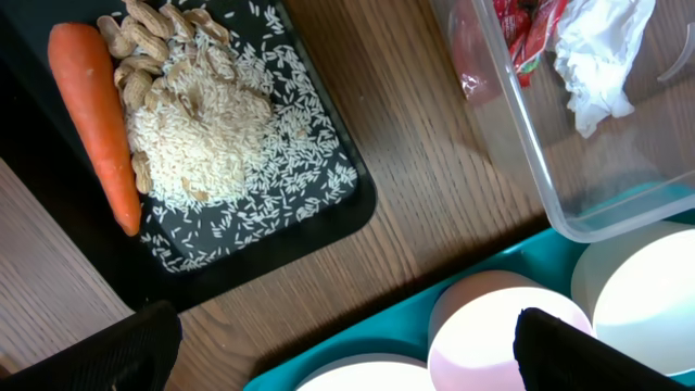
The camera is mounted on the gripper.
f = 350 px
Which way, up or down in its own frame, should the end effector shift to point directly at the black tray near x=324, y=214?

Down.

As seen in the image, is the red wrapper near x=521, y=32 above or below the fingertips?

Above.

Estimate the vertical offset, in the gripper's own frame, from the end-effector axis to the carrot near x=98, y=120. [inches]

Up by 0.8 in.

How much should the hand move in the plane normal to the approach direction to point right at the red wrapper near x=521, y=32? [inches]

Right by 4.1 in and up by 2.7 in.

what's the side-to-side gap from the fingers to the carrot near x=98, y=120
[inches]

Left by 6.0 in.

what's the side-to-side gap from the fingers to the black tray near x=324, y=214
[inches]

Left by 0.7 in.

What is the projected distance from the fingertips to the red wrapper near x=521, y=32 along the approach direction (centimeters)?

Around 15.9 cm.

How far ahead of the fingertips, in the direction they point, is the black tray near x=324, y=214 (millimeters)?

Around 157 mm.

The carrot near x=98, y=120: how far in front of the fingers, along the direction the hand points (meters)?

Around 0.139 m.

